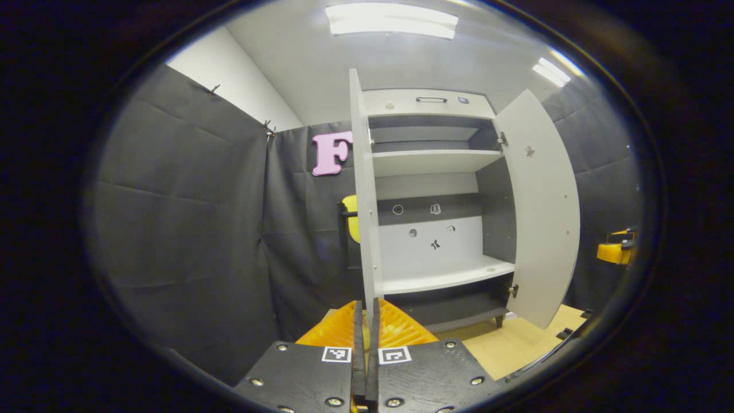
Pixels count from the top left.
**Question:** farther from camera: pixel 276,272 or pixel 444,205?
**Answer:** Pixel 276,272 is further away.

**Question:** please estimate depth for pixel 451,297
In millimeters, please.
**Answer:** It's 748 mm away.

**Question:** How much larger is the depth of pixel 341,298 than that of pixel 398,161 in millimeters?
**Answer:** About 430 mm further away.

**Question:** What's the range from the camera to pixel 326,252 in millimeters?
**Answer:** It's 1024 mm away.

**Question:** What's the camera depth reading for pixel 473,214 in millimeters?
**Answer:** About 767 mm from the camera.

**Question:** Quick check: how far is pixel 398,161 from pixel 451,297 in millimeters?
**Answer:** About 766 mm apart.

